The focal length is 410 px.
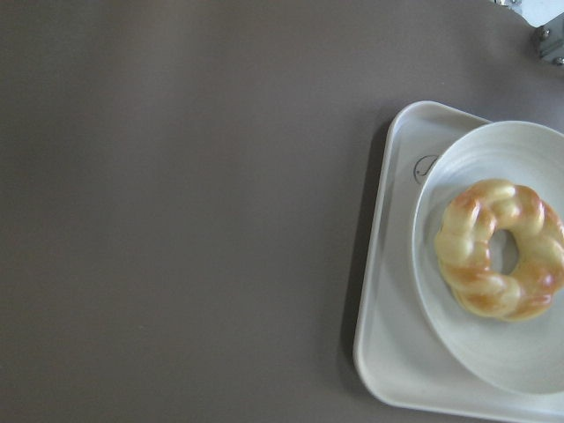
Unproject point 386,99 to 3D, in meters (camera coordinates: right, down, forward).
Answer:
(0.079, -0.087, 0.310)

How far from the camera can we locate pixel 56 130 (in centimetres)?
23.9

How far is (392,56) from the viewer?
0.318 metres

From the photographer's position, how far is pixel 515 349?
307 millimetres

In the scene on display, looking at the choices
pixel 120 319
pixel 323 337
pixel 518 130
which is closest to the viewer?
pixel 120 319

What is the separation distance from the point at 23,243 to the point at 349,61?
0.246m

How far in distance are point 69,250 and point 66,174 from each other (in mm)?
45

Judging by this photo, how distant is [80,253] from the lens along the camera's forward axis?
23.4 centimetres

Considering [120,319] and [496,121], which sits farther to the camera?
[496,121]

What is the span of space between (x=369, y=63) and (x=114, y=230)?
218 mm

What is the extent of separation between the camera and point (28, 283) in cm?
22.5

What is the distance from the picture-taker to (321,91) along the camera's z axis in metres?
0.295

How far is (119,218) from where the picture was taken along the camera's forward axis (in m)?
0.242

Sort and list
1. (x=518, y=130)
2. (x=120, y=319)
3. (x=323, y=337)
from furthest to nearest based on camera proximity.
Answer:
(x=518, y=130)
(x=323, y=337)
(x=120, y=319)

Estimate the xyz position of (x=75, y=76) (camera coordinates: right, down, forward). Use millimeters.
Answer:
(-125, -83, 246)

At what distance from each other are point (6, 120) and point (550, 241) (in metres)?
0.369

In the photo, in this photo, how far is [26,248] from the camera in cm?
22.7

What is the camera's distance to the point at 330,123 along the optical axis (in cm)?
29.3

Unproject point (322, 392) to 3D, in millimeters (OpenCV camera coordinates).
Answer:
(26, 114, 263)

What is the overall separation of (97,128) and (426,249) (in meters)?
0.235

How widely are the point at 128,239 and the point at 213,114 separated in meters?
0.096

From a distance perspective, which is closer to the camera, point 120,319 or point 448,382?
point 120,319
